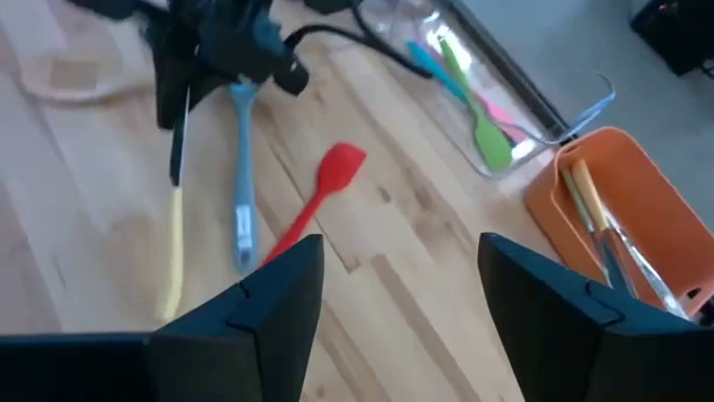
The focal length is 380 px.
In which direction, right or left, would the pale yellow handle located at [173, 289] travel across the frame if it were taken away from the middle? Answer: left
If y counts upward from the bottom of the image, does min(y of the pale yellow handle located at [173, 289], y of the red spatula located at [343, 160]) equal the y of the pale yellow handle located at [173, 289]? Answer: yes
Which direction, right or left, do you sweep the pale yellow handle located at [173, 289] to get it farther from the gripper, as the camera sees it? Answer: left
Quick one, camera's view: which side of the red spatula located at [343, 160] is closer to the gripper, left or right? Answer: right
